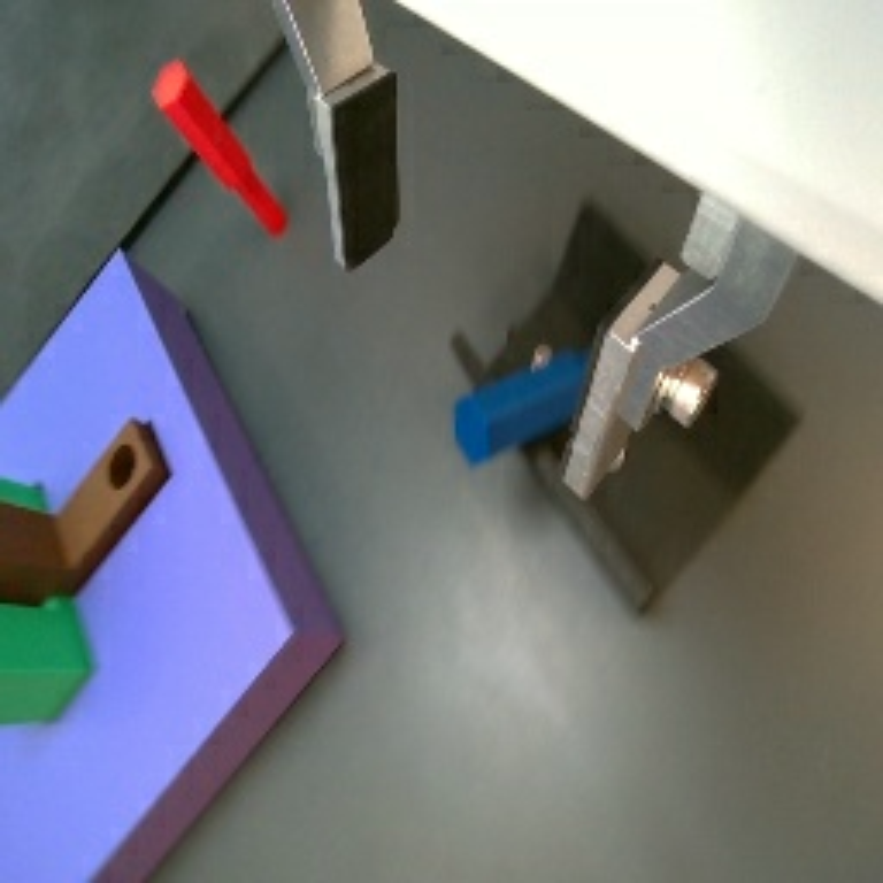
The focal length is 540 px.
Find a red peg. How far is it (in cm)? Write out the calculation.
Position in the image: (181, 98)
Endpoints: (207, 161), (237, 138)
Span in pixels = sqrt((237 - 207)^2 + (161 - 138)^2) = 38 px
Real span: about 2.0 cm
Depth = focal length * real span / span in pixels = 540 * 2.0 / 38 = 28.4 cm
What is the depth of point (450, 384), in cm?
30.3
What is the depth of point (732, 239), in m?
0.089
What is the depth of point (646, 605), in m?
0.245
